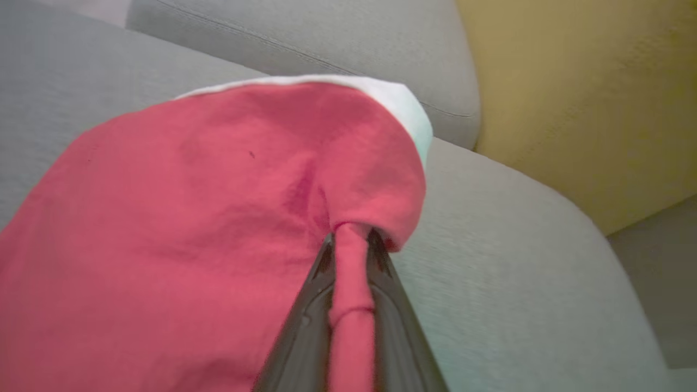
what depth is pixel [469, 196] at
23.8 centimetres

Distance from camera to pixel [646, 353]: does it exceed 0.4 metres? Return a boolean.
false

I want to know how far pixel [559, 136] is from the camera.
36.0 centimetres

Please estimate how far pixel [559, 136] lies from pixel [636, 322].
24.2 centimetres

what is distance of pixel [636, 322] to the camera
23.8 centimetres

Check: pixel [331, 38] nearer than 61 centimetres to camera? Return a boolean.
true

